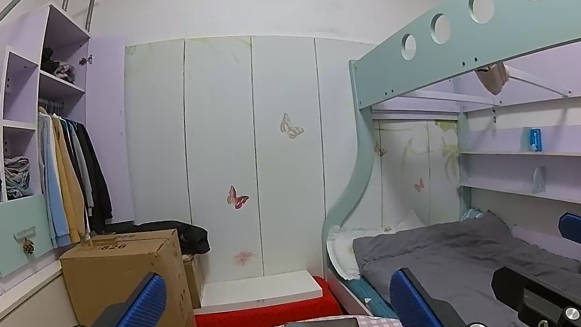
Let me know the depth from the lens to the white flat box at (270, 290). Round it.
Estimated at 1.48 metres.

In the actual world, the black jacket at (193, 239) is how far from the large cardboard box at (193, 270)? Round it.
Roughly 0.15 metres in a straight line.

